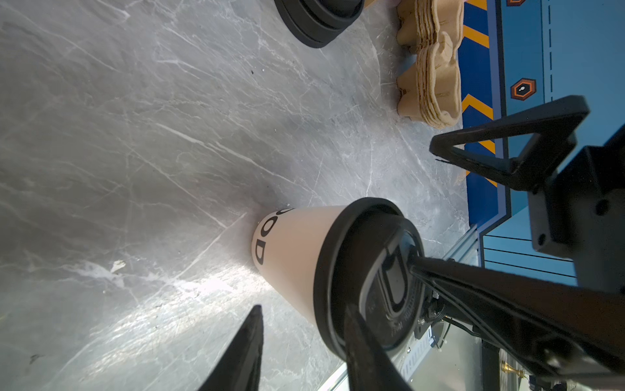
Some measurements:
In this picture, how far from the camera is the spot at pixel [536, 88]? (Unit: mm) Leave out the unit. 508
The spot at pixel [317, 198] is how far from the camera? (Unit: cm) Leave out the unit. 25.0
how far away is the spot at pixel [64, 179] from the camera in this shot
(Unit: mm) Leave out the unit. 127
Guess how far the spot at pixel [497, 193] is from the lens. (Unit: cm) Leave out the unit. 59.8
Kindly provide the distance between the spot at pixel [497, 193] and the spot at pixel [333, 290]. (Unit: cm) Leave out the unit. 71.0
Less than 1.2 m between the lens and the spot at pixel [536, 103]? Yes
